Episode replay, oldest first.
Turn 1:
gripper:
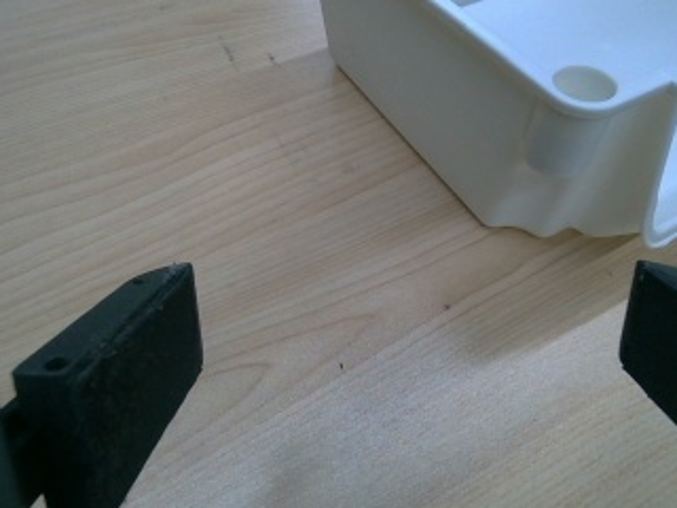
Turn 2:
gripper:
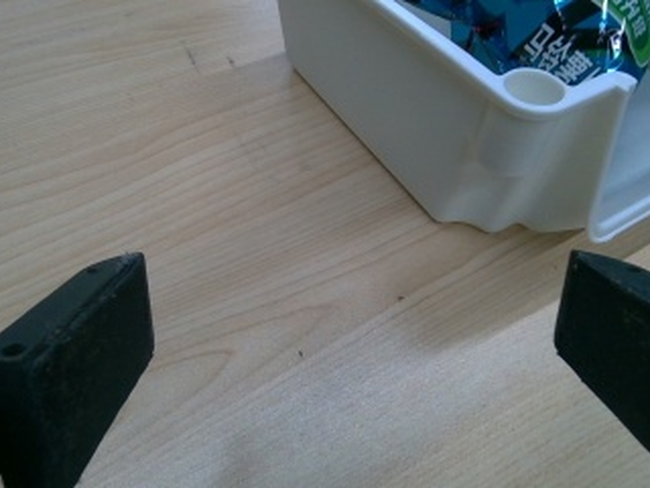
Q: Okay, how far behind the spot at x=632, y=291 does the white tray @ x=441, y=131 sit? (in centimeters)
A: 7.8
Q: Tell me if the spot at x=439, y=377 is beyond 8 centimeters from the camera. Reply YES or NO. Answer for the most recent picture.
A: YES.
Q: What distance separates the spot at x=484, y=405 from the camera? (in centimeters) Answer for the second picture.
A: 15.5
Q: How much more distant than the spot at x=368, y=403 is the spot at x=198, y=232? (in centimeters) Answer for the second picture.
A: 4.1
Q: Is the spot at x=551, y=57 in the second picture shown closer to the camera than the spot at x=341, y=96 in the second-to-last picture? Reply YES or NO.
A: YES.
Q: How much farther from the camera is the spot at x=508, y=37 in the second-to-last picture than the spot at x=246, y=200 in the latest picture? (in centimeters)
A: 6.1
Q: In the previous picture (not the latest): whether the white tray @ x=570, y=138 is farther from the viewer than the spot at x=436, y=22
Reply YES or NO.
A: NO.
